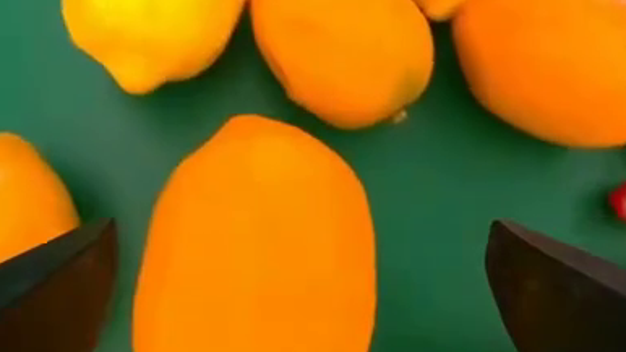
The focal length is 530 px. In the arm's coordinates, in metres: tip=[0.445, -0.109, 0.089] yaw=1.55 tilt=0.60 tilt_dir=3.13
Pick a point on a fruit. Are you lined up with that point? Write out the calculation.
Fruit: pixel (257, 291)
Where the gripper would land if it went straight down: (300, 251)
Gap right in the image ≈ -0.012 m
Gap up in the image ≈ -0.009 m
Image right, in the arm's axes = (cos(yaw), sin(yaw)) = (cos(1.55), sin(1.55)) = (0.021, 1.000)
Image up, in the arm's axes = (-sin(yaw), cos(yaw)) = (-1.000, 0.021)
Move = gap right × image right + gap up × image up = -0.012 × (0.021, 1.000) + (-0.009) × (-1.000, 0.021) = (0.009, -0.012) m
Target = tip + move = (0.445, -0.109) + (0.009, -0.012) = (0.454, -0.121) m
Length of the move = √(0.009² + (-0.012)²) = 0.015 m
Lined up (within 0.02 m)? 0.015 < 0.02, so yes
